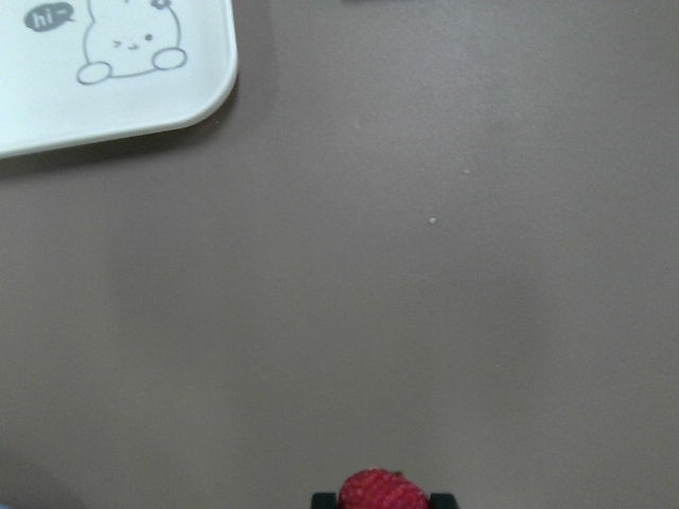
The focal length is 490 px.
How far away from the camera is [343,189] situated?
24.0 centimetres

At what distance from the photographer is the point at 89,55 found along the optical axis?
26.1cm

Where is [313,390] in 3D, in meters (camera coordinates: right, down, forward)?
(-0.013, 0.064, 0.229)

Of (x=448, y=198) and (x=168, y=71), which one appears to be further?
(x=168, y=71)

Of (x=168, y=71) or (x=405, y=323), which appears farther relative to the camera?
(x=168, y=71)

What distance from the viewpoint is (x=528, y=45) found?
239mm

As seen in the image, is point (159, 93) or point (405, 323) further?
point (159, 93)

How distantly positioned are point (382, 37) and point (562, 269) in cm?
14.3

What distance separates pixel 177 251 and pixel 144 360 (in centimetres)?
5.5

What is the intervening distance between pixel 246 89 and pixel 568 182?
0.538 ft

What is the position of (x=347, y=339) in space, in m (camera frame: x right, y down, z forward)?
(0.003, 0.041, 0.230)

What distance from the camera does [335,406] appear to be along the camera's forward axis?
0.744ft

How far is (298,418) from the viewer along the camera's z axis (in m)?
0.228

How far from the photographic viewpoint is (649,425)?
0.698 ft

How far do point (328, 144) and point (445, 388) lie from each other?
5.07 inches

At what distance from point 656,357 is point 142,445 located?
23.9cm

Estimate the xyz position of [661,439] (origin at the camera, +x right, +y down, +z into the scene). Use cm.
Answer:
(13.9, 8.1, 21.2)

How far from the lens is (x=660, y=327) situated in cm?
21.7

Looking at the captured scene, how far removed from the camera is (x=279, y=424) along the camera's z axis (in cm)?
22.8

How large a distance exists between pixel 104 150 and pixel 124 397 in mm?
126

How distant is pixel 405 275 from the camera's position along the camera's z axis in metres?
0.231
